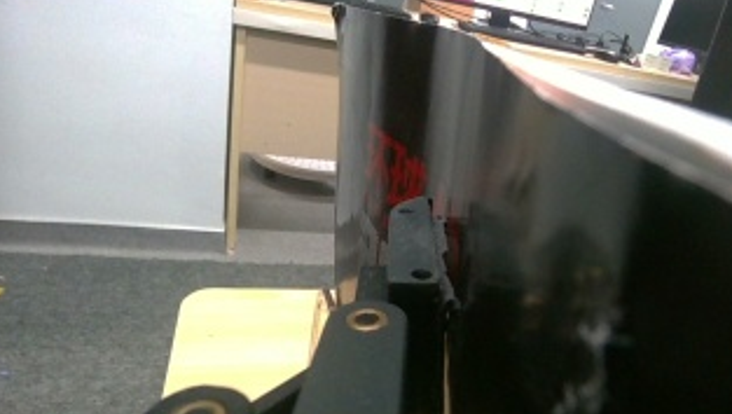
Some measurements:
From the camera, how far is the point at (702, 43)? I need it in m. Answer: 1.81 meters.
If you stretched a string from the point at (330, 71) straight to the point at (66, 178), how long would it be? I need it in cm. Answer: 78 centimeters.
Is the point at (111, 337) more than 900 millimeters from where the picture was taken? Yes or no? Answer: Yes.
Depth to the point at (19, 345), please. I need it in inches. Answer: 46 inches.
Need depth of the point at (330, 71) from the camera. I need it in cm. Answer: 145 centimeters.
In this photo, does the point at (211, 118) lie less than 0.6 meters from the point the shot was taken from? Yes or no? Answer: No.
